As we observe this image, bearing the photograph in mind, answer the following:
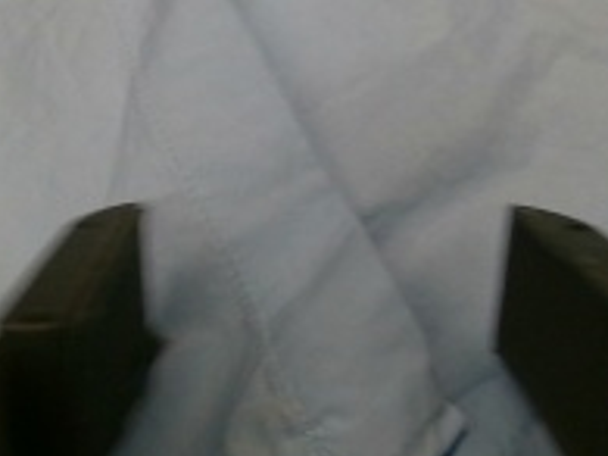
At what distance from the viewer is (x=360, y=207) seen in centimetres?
11.4

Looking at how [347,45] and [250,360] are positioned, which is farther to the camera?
[347,45]

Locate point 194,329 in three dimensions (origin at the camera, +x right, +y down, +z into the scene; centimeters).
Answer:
(-1.6, 1.5, 10.0)

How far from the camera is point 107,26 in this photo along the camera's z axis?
5.63 inches

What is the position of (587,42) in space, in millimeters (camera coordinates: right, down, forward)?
(57, -38, 140)

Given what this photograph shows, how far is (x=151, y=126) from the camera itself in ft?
0.40

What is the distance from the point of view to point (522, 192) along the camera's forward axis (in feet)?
0.40

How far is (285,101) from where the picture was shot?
13.4 centimetres

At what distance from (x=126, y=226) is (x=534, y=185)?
74mm

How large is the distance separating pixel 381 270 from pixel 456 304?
0.01m

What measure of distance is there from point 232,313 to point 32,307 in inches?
1.41

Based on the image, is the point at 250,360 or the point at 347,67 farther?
the point at 347,67

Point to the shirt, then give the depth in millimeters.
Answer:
[341,48], 141 millimeters

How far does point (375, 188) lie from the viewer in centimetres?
12.5

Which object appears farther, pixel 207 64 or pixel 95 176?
pixel 207 64

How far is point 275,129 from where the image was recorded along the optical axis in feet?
0.39

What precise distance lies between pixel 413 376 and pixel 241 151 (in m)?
0.05

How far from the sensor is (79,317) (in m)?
0.07
